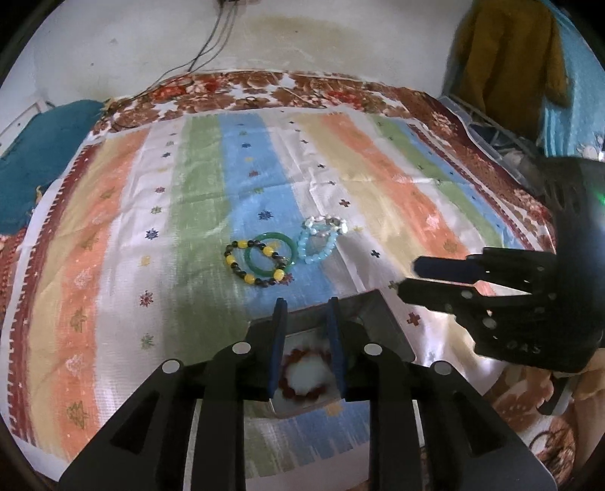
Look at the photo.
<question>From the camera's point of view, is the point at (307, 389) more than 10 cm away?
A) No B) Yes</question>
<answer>B</answer>
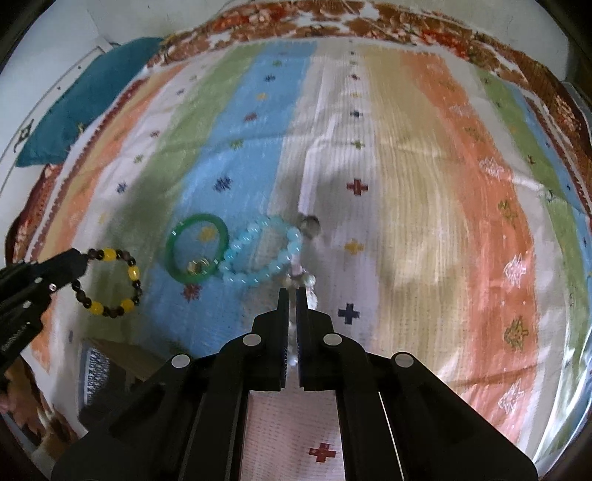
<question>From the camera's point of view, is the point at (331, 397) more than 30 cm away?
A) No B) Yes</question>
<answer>A</answer>
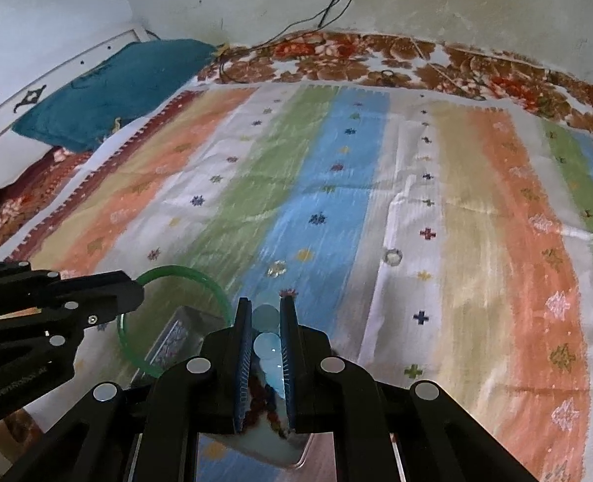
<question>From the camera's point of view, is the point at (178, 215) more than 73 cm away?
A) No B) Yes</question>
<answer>A</answer>
